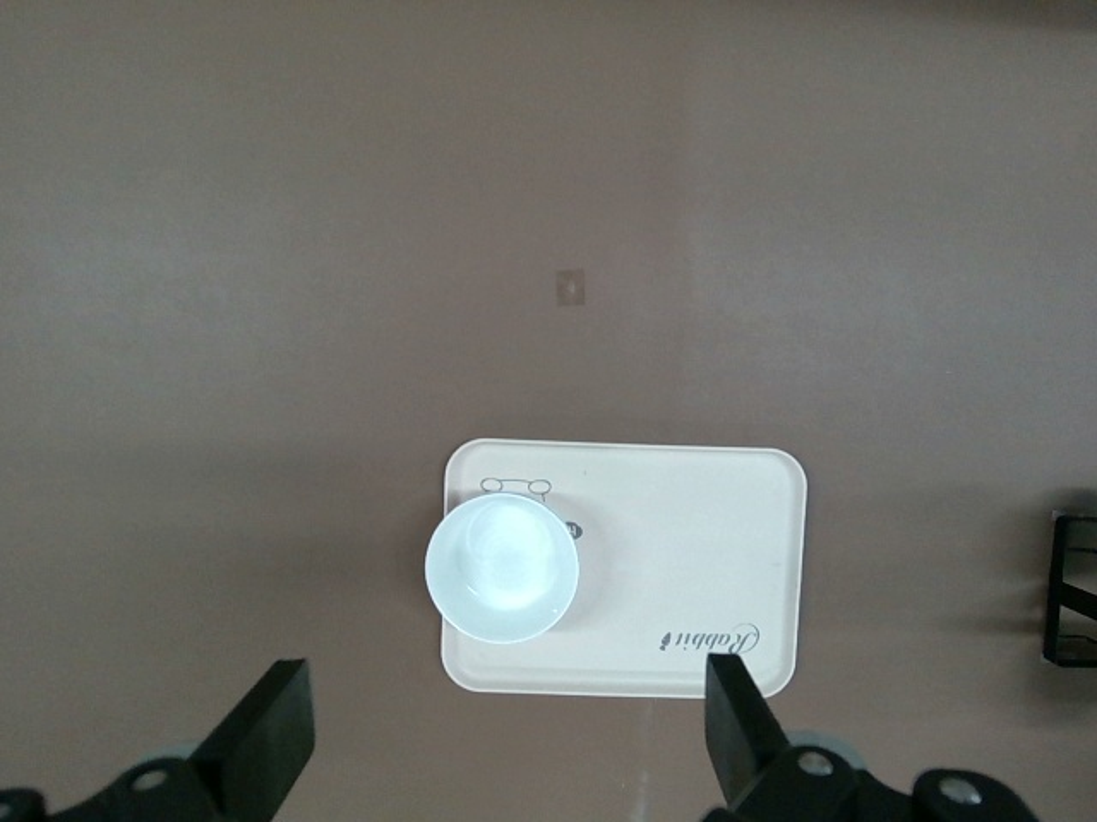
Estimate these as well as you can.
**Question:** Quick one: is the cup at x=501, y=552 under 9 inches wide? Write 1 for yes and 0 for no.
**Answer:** 1

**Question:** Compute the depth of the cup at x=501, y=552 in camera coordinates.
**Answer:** 55.4 centimeters

